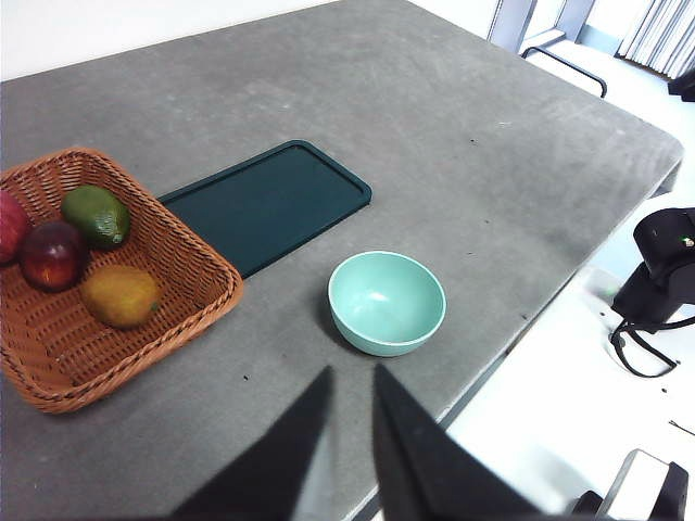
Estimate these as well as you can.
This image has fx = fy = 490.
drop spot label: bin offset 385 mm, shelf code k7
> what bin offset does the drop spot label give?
the label gives a bin offset of 385 mm.
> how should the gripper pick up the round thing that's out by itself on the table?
pinch the rim gently, keep it level
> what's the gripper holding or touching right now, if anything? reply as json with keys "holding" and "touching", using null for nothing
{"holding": null, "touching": null}
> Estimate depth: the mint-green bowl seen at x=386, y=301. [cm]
54.7 centimeters.
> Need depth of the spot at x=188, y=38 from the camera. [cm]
90.6 centimeters.
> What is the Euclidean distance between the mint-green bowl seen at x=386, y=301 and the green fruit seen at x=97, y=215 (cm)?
31.2 centimeters.
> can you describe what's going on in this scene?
a grey table has a brown woven basket of fruit-like items on the left, a dark green tray behind it and an empty mint-green bowl near the middle. blurry dark gripper fingers poke in at the bottom, and some black and white equipment with a cable is off to the right.
